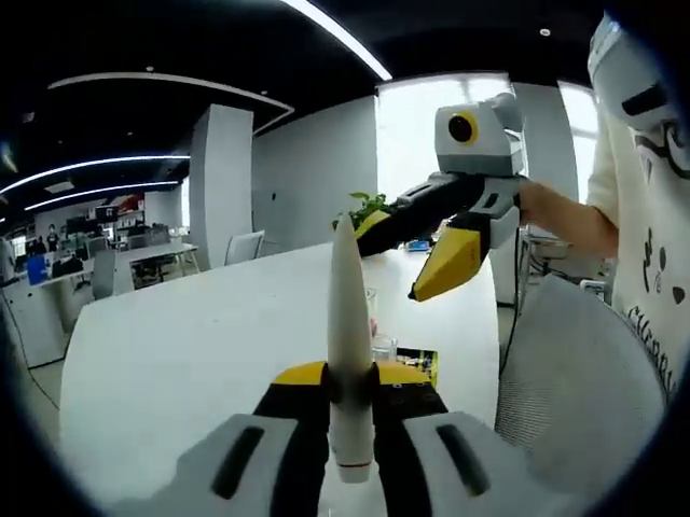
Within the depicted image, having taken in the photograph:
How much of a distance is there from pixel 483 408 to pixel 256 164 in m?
4.22

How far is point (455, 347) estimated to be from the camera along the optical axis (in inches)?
15.07

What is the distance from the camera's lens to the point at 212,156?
227.9 cm

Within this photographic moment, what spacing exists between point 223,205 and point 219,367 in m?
2.76

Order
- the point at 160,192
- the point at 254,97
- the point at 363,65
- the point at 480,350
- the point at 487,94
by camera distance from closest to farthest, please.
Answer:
1. the point at 480,350
2. the point at 487,94
3. the point at 363,65
4. the point at 254,97
5. the point at 160,192

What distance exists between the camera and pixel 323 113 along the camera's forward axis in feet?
9.13

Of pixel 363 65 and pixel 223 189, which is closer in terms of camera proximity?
pixel 363 65

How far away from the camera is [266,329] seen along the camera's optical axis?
48.3cm

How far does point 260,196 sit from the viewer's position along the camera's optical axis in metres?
3.54

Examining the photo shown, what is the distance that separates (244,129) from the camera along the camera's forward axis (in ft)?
8.51

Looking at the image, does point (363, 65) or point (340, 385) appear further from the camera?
point (363, 65)

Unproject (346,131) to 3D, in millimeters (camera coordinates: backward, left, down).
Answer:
(-2675, 45, -1657)

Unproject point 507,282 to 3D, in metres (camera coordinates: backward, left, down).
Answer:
(-2.009, -1.684, 0.267)

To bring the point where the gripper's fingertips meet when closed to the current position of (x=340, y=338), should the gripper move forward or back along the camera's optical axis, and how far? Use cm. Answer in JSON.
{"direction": "back", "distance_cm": 2.0}

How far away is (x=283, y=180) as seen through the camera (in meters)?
3.27

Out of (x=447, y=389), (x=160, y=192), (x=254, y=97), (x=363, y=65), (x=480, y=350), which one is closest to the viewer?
(x=447, y=389)

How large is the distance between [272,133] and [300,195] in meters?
1.37

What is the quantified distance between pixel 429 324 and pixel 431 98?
2.71 m

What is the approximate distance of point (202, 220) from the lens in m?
2.38

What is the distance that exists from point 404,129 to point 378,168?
1.942 ft

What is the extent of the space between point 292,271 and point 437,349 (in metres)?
0.74

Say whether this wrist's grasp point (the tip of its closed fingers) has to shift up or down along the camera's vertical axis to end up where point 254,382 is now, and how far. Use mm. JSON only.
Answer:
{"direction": "down", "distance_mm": 151}

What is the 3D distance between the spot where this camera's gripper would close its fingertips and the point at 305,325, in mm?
405

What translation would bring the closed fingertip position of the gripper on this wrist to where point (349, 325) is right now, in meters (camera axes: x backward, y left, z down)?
(0.019, -0.002, -0.018)

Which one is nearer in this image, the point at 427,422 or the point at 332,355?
the point at 427,422

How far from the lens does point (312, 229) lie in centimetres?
314.9

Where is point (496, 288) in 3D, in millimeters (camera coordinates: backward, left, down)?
(-2084, -1585, 328)
